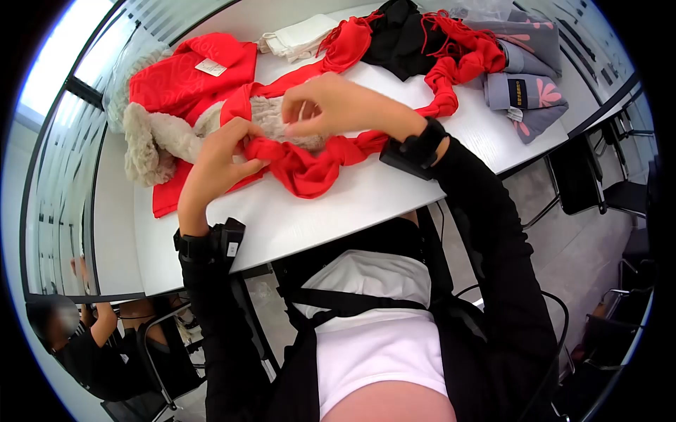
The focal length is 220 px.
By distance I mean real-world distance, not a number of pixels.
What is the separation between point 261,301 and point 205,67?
3.069 feet

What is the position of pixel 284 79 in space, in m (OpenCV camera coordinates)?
(-0.084, -0.226, 0.324)

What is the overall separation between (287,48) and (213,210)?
1.054 ft

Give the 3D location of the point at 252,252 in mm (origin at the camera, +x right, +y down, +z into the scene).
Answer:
(-117, 63, 296)

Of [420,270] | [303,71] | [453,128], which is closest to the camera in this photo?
[453,128]

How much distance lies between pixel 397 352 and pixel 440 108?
0.315m

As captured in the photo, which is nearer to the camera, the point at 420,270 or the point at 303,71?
the point at 303,71

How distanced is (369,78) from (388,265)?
0.325 m

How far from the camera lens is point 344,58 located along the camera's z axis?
0.301 metres

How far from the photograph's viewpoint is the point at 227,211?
0.307 m

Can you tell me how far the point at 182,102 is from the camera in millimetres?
305

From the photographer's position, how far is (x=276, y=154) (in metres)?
0.268

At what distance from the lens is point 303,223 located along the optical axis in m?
0.294

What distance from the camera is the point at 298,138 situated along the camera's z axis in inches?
11.01

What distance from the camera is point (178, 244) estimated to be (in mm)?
212

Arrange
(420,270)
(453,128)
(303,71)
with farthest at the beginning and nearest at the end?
(420,270), (303,71), (453,128)

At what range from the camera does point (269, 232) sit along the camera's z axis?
0.298 metres

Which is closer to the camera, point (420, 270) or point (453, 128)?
point (453, 128)

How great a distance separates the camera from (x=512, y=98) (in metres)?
0.213

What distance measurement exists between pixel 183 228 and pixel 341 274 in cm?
25.8

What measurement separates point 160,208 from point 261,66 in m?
0.354

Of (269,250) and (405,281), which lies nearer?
(269,250)

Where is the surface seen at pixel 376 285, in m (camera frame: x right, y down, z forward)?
(0.070, 0.123, 0.328)
